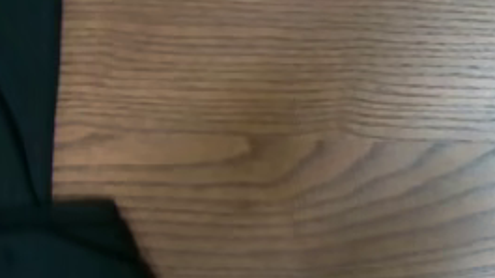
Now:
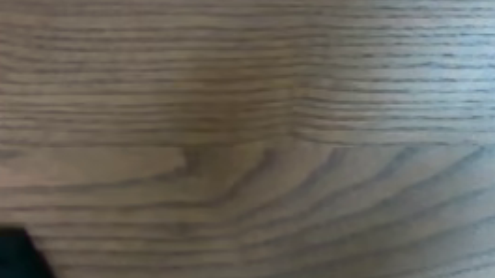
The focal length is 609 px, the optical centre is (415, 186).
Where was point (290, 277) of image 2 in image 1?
[332, 250]
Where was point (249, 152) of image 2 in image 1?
[303, 142]
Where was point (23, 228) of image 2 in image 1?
[112, 199]
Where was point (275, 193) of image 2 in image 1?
[323, 178]
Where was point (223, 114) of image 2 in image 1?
[284, 110]
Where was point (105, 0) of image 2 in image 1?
[193, 13]
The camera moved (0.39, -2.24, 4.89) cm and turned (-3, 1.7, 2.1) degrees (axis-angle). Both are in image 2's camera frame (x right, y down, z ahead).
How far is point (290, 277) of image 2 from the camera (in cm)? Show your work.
Same point in image 1: (332, 250)
Lens distortion: small
Without the rotation = (332, 250) rotated by (3, -1.7, -2.1) degrees = (316, 221)
Parallax in y = 221 − 277 = -56 px
Pixels from centre = 221 − 186 = 35 px
Depth = (focal length × move down − pixels from centre × move ahead) / parallax = (609 × (-2.24) − 35 × 4.89) / (-56) = (-1364.16 − 171.15) / (-56) = -1535.31 / (-56) = 27.4 cm
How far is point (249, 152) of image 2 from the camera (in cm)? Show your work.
Same point in image 1: (303, 142)
Lens distortion: small
Without the rotation = (303, 142) rotated by (3, -1.7, -2.1) degrees = (281, 114)
Parallax in y = 114 − 152 = -38 px
Pixels from centre = 114 − 186 = -72 px
Depth = (focal length × move down − pixels from centre × move ahead) / parallax = (609 × (-2.24) − (-72) × 4.89) / (-38) = (-1364.16 − (-352.08)) / (-38) = -1012.08 / (-38) = 26.6 cm
